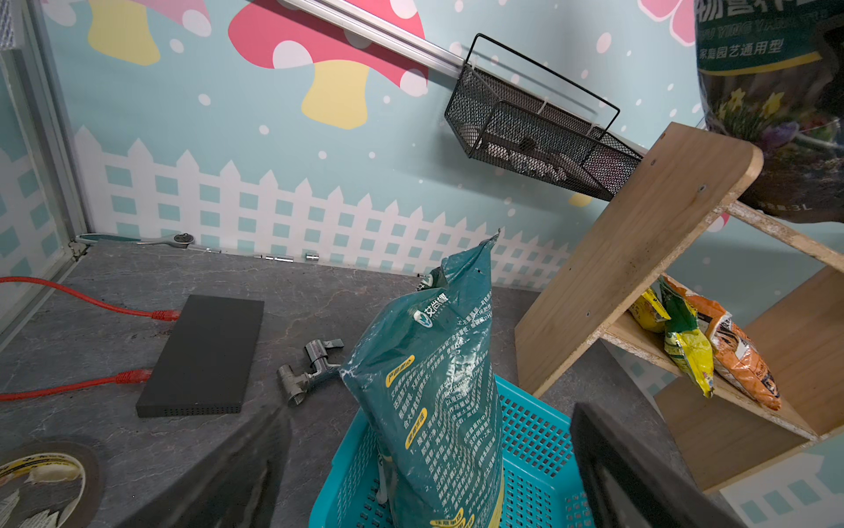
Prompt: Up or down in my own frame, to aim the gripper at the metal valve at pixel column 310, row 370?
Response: down

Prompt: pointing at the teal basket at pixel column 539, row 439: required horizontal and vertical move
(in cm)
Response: 17.0 cm to the right, 33.7 cm down

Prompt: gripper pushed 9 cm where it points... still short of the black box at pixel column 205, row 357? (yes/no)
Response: yes

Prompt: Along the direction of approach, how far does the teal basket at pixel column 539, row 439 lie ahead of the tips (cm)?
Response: 21.4 cm

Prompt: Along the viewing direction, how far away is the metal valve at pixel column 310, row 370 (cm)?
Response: 44.9 cm

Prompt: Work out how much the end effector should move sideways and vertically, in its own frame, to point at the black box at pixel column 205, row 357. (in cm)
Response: 28.4 cm to the left, 19.3 cm down

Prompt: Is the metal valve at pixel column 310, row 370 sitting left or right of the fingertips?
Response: left

